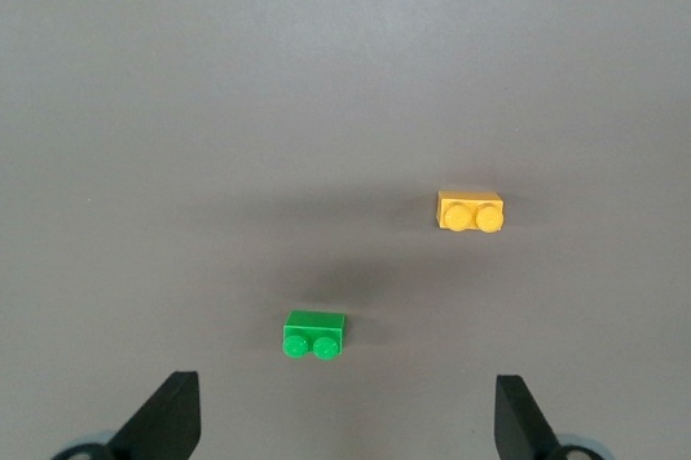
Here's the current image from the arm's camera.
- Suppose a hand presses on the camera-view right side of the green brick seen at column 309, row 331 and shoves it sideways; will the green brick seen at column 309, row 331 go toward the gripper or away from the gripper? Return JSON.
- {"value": "away from the gripper"}
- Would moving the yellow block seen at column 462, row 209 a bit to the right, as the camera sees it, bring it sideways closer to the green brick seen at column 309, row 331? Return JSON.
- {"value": "no"}
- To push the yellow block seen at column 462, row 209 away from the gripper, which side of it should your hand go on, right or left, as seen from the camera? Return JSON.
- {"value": "left"}
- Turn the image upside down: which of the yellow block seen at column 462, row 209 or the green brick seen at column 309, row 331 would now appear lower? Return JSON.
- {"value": "the yellow block"}
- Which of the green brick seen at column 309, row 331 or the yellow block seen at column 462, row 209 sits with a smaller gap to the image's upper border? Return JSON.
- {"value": "the yellow block"}
